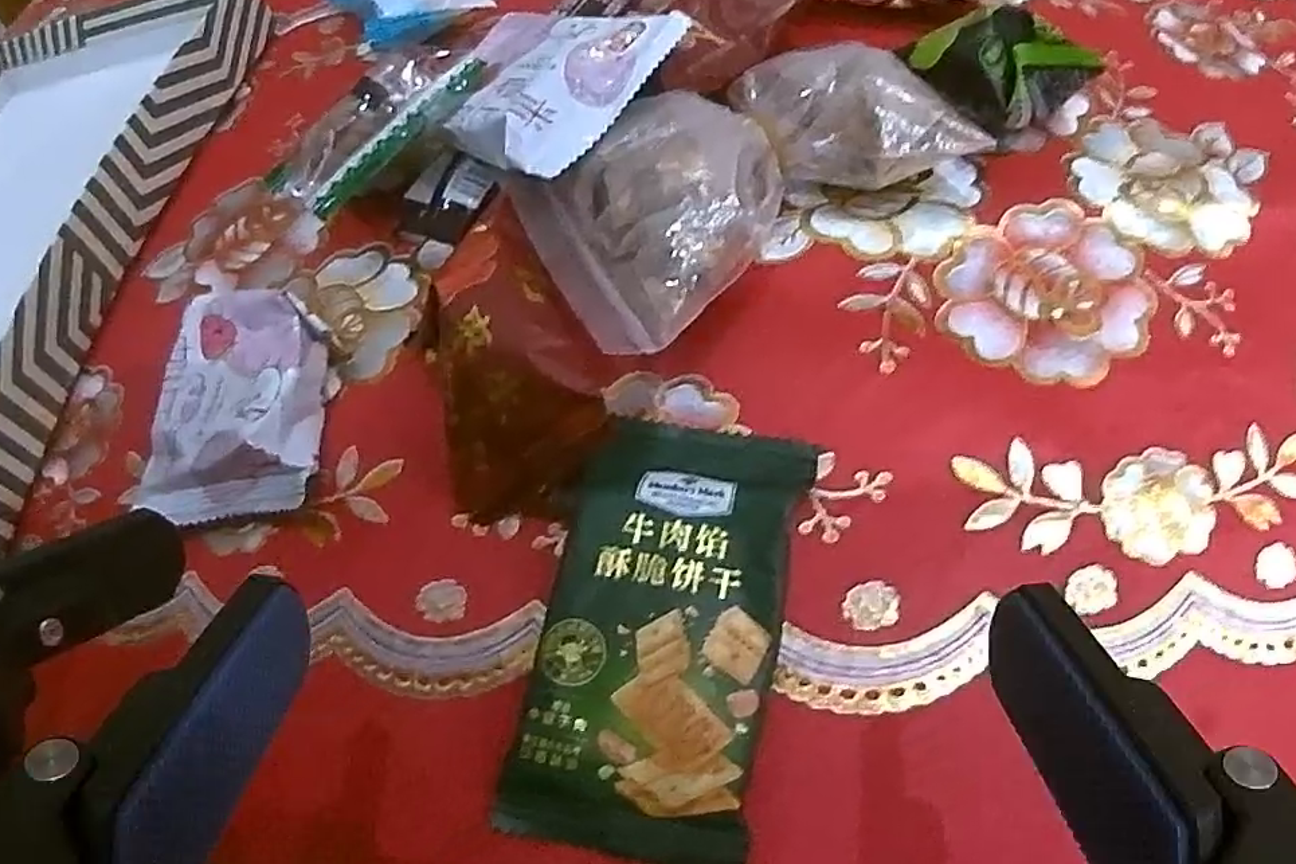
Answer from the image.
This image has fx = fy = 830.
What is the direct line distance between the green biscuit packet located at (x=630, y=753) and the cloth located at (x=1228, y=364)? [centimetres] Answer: About 17.5 centimetres
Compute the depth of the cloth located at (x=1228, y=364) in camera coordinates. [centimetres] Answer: About 17.7 centimetres
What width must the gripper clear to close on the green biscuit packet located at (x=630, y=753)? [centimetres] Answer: About 4.8 centimetres
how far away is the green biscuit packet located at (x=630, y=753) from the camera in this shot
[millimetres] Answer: About 151 millimetres
